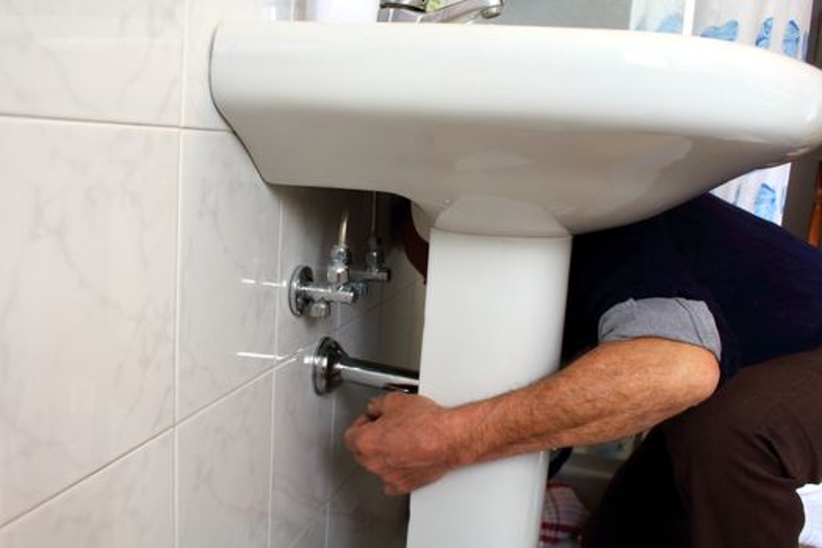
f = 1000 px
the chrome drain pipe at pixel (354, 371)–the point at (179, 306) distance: 35.3 cm
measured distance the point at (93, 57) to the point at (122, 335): 20.8 cm
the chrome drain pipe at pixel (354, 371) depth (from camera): 114.1 cm
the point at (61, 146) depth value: 69.6 cm
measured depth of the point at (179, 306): 82.3 cm
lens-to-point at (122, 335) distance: 76.2 cm
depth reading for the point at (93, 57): 70.9 cm
